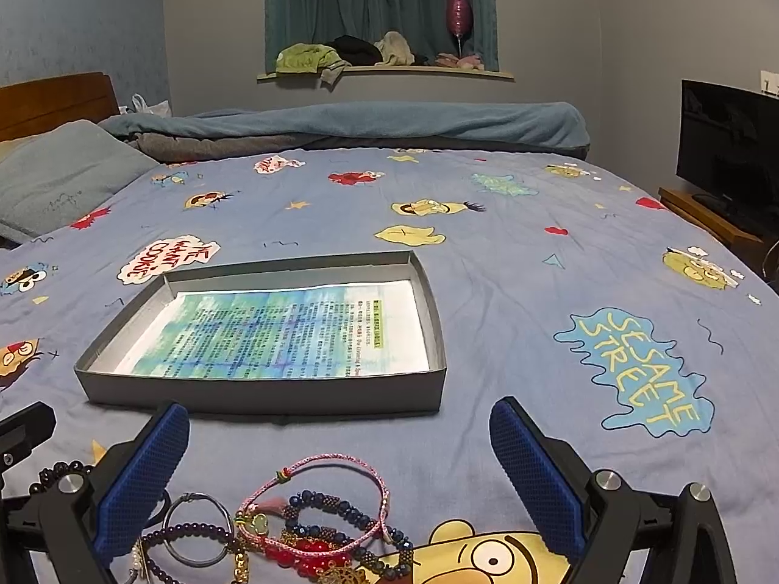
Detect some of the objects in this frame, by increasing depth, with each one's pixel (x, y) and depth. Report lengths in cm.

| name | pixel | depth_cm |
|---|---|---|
| dark beaded bracelet | [307, 498] | 19.1 |
| pink braided bracelet | [249, 507] | 19.1 |
| dark beaded bracelet | [47, 477] | 19.9 |
| printed paper sheet | [361, 329] | 33.3 |
| blue blanket | [556, 125] | 98.7 |

